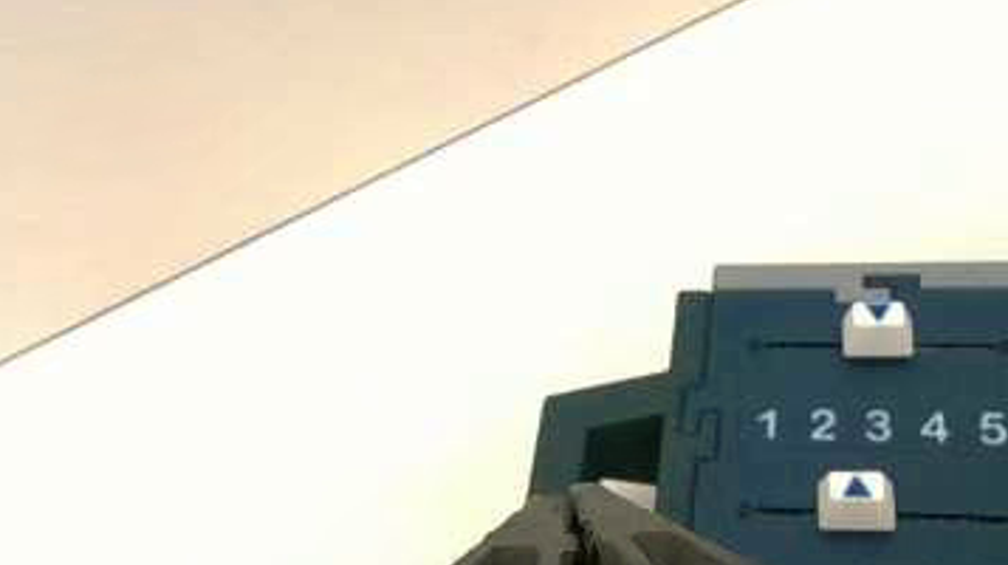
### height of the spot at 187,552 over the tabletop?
It's 0 mm up.

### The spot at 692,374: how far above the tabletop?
It's 87 mm up.

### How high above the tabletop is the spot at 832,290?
Its height is 87 mm.

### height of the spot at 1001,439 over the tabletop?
It's 87 mm up.

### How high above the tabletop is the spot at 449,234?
It's 0 mm up.

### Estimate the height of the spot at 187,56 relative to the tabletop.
Its height is 100 mm.

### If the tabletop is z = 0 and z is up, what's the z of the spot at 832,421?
It's 88 mm up.

